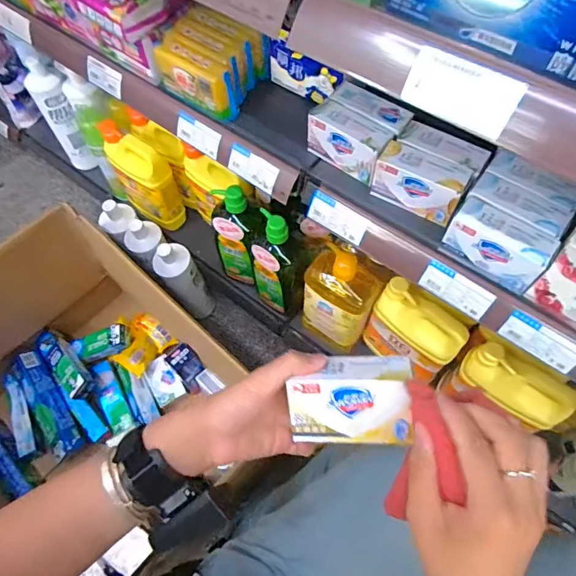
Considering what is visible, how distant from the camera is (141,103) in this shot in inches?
26.48

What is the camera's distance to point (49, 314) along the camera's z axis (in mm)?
923

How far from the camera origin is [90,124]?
875mm

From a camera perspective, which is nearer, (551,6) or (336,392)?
(551,6)

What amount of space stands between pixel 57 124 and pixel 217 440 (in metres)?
0.926

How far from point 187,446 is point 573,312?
383mm

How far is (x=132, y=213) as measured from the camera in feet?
2.965

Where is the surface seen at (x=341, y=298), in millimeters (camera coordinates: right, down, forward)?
(88, 18, 715)

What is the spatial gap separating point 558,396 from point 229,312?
0.688 m

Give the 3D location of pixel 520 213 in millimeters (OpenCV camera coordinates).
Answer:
(237, -76, 443)

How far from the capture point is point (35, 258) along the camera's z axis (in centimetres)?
82.5

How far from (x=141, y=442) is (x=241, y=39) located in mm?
509

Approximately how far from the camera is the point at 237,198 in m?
0.726

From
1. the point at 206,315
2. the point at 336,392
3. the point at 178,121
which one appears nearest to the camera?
the point at 336,392

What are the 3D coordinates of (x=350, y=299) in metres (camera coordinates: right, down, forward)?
(0.101, 0.019, 0.708)

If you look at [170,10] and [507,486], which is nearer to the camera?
[507,486]

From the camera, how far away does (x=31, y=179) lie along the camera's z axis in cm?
126.2

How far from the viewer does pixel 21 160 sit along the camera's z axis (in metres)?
1.270

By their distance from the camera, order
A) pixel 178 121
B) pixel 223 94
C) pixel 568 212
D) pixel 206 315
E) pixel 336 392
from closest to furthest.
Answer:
pixel 336 392 → pixel 568 212 → pixel 223 94 → pixel 178 121 → pixel 206 315

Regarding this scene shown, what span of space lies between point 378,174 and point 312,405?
0.934 ft

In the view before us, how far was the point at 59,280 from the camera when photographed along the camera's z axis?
2.950ft

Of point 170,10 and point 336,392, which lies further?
point 170,10

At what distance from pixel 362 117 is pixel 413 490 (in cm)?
40.4
